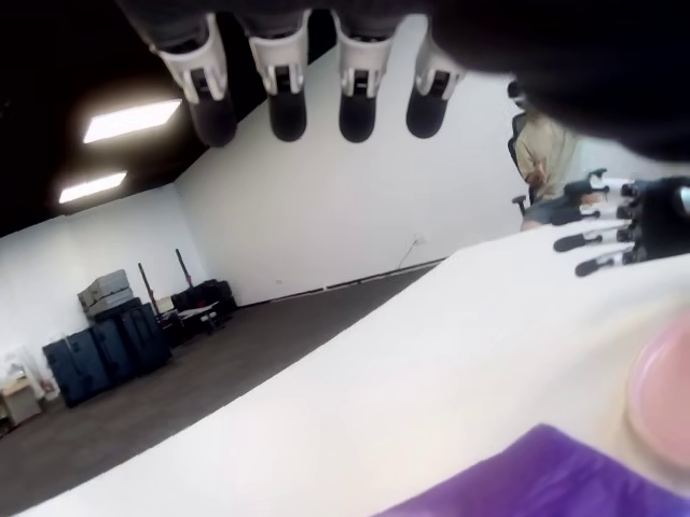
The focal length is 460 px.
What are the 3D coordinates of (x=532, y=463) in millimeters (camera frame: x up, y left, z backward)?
(-74, -68, -138)

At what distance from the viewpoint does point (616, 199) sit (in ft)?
1.047

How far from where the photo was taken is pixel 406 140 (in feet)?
14.484

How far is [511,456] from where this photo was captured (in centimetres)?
14.8

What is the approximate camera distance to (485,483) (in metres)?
0.138

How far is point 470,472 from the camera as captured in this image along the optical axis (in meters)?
0.149

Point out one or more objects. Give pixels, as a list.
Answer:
- pack (550, 480)

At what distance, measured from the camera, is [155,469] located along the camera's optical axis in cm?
40.8

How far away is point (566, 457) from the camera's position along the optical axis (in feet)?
0.433

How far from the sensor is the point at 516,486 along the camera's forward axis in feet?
0.421
